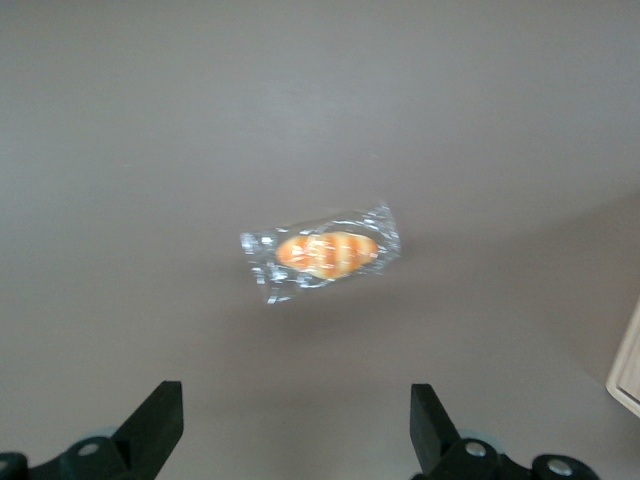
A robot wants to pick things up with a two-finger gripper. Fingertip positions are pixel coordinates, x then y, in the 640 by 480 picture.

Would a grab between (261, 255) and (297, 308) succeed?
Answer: No

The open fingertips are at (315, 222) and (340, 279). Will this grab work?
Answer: Yes

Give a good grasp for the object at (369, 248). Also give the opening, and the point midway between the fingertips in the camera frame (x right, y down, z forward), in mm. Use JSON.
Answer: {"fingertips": [[320, 220], [337, 281]], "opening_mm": 89, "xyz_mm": [8, 8, 528]}

